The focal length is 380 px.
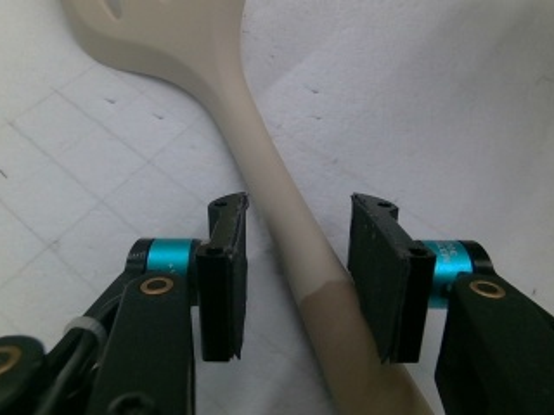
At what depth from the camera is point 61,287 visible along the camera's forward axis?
0.101 m

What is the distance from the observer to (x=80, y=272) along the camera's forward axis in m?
0.104

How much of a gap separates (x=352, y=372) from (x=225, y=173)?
71 millimetres

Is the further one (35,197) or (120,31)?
(120,31)

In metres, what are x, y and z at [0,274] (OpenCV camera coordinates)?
(-0.077, 0.019, 0.101)

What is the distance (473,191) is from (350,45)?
7.7 centimetres

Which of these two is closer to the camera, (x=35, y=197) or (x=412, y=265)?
(x=412, y=265)

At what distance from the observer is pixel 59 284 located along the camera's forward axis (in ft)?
0.333

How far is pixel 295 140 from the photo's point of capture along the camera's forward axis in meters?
0.132

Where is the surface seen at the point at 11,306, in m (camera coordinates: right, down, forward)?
(-0.071, 0.027, 0.097)

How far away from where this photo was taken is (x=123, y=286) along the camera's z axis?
0.248 feet

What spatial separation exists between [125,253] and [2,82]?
86mm

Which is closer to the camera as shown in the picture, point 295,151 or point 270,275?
point 270,275

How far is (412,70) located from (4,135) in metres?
0.154

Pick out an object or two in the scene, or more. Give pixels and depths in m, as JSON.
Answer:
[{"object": "handle", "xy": [269, 173], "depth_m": 0.115}]

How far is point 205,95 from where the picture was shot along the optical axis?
13.1cm

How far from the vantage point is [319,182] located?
12.5 cm

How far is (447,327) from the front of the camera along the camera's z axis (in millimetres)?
70
